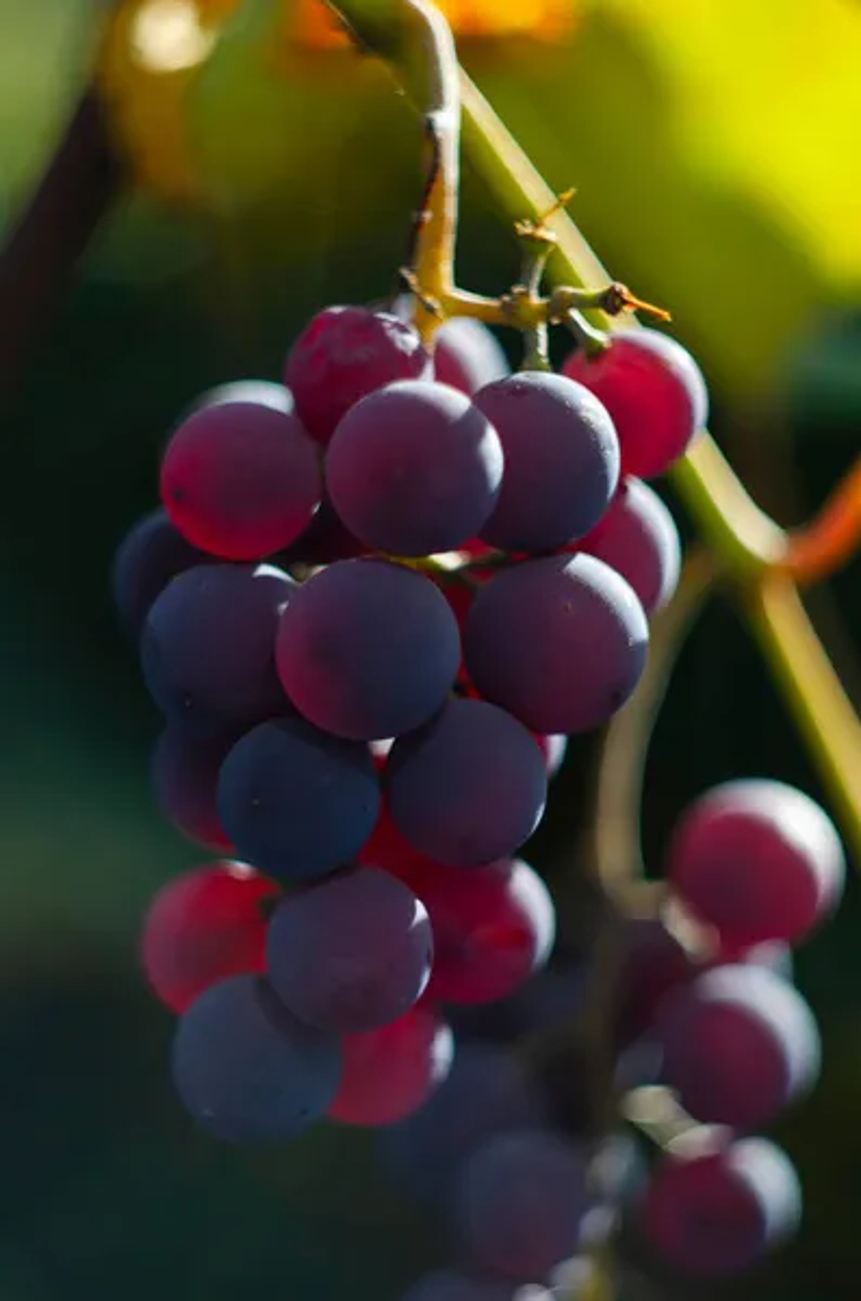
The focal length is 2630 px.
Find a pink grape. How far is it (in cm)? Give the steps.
Location: (647, 397)
Edge pixels: (617, 335), (677, 458)
Span in pixels = √((677 − 617)² + (458 − 335)²) = 137 px
Real span ≈ 1.3 cm
Depth = focal length × real span / span in pixels = 2630 × 1.3 / 137 = 25.0 cm
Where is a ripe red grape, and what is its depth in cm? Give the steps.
Location: (556, 642)
Edge pixels: (465, 638), (647, 645)
Span in pixels = √((647 − 465)² + (645 − 638)²) = 182 px
Real span ≈ 1.6 cm
Depth = focal length × real span / span in pixels = 2630 × 1.6 / 182 = 23.1 cm
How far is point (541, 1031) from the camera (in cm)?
29.3
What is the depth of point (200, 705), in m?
0.234
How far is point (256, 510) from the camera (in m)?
0.230
